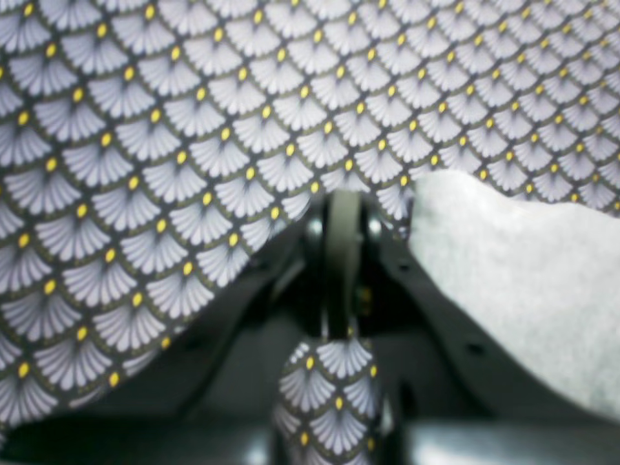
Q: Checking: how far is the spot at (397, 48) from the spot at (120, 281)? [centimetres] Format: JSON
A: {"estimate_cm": 22.4}
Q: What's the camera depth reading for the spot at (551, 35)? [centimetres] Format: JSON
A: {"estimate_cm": 26.4}
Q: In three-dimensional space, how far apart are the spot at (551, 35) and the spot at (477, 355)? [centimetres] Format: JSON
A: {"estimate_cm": 31.5}
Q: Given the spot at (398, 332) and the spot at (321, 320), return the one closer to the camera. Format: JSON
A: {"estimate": "spot at (398, 332)"}
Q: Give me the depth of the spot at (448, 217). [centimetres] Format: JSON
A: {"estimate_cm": 18.4}
